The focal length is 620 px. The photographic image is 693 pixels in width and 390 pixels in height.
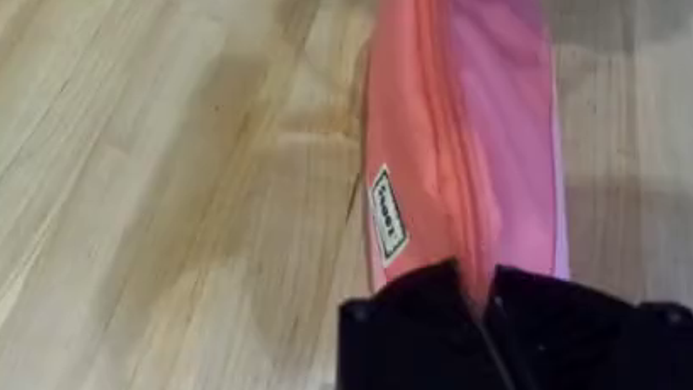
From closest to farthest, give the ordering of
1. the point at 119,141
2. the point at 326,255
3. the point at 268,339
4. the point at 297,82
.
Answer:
the point at 268,339 < the point at 326,255 < the point at 119,141 < the point at 297,82

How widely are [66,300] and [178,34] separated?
0.557ft

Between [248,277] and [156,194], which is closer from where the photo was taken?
[248,277]

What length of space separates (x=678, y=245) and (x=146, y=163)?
0.258 m

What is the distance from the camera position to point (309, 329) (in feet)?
0.865

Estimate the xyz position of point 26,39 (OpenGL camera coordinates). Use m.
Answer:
(-0.186, 0.090, -0.358)

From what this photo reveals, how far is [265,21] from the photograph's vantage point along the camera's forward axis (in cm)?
36.8

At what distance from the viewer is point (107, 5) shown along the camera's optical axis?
1.226ft

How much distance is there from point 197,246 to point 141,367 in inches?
2.35

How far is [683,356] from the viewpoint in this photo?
122 mm

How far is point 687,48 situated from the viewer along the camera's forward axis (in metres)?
0.357

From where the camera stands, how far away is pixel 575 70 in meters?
0.347

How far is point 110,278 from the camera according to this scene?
276 millimetres

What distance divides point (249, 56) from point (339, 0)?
68 mm

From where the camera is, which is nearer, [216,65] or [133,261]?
[133,261]

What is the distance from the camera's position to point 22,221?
0.292 metres

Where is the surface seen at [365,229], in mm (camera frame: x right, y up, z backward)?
(9, -17, -290)

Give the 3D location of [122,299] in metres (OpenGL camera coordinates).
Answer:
(-0.100, -0.047, -0.270)

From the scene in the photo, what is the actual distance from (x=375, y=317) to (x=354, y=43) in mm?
250

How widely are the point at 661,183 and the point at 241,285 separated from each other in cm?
20.8

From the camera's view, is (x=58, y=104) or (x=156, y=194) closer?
(x=156, y=194)

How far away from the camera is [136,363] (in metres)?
0.254

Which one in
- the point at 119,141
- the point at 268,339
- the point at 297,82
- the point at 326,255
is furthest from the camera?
the point at 297,82
